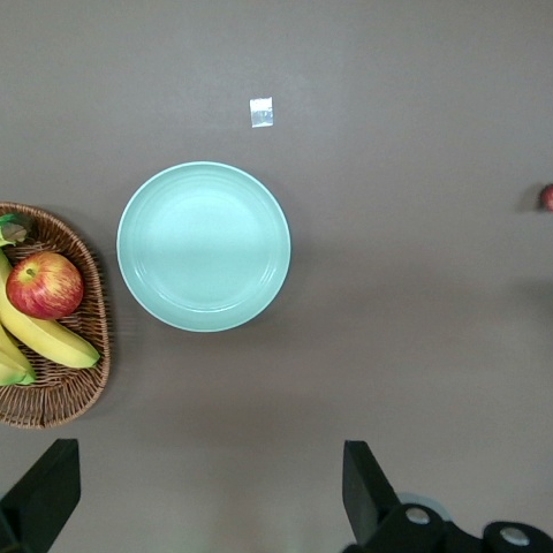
Which way and how far, horizontally and vertically, to line the fingers up with the small white tag in centimeters? Positive means right and down.
Answer: +3.3, -22.7
Which way and how far, horizontally and vertically, to line the fingers up with the red apple located at (44, 282) in centimeters? Positive means right and down.
Answer: -19.7, -3.4
Which way and how far, horizontally and vertically, to line the fingers up with the mint-green plate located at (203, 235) in centimeters? Use signs: + is right and down.
Answer: -3.5, -8.4
